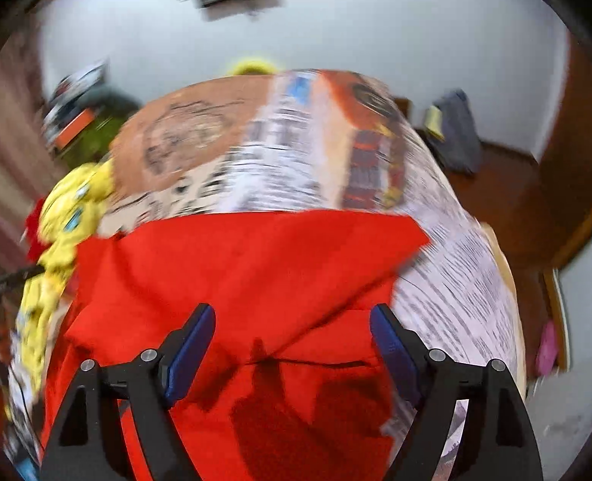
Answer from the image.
Is the distance from the camera to the bed located at x=450, y=281 smaller than the distance from the camera to the spot at x=392, y=98? Answer in JSON.
Answer:
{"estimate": true}
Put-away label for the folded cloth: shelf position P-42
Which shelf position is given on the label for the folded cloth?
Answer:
P-42
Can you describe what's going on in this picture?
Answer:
A two-fingered gripper reaches toward a piece of fabric spread out on a bed with a printed cover. Assorted items are piled along the left side, and a bag rests near the pale wall at the back right.
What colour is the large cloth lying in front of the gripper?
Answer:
Bright red
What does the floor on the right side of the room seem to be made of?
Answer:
Wood or a wood-look material
Estimate the distance that separates the spot at x=392, y=98 and the bed located at x=450, y=281. Use centimeters. A rough figure will do. Answer in JSON.
Answer:
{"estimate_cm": 63}
Which one is more in the foreground, the spot at x=432, y=255 or the spot at x=312, y=99? Answer in JSON.
Answer:
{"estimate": "spot at x=432, y=255"}
